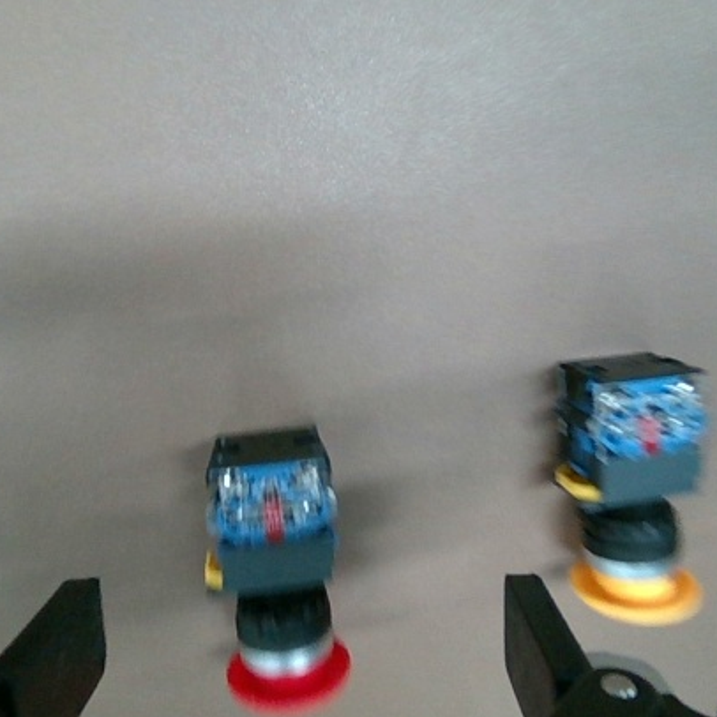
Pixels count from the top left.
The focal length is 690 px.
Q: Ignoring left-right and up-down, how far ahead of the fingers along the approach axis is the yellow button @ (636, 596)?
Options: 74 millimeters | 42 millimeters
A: 42 millimeters
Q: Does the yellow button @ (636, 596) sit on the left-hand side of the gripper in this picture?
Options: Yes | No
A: No
